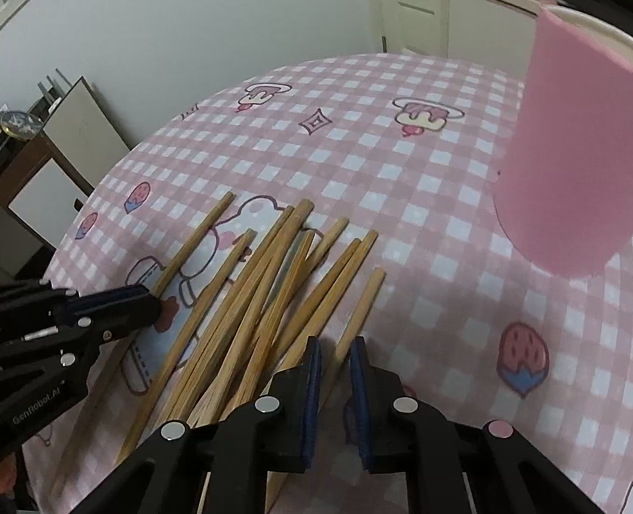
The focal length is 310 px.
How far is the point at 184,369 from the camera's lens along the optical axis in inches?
5.14

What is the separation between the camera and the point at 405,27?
107.4 cm

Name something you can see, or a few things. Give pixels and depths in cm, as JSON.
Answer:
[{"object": "pink cup", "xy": [590, 170], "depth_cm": 7.0}]

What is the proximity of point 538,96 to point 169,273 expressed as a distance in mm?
197

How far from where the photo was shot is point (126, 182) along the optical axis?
234 mm

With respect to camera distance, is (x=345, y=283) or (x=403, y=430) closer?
(x=403, y=430)

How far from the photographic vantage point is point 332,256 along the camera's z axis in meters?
0.149

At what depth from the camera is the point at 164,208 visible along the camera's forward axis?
199mm

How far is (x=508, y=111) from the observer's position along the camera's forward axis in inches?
7.21

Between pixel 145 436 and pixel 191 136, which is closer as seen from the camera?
pixel 145 436

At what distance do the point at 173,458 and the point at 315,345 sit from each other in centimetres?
7.1

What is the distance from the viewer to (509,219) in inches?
5.08

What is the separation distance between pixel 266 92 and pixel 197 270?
0.604ft

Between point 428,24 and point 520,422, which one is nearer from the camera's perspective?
point 520,422

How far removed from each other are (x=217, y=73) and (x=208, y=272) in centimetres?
143.2

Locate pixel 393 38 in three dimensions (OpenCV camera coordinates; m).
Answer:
(0.354, -1.077, 1.198)

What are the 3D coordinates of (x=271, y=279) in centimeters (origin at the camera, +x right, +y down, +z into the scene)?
(-2.1, 1.0, 14.7)

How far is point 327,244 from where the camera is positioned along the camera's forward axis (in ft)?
0.495
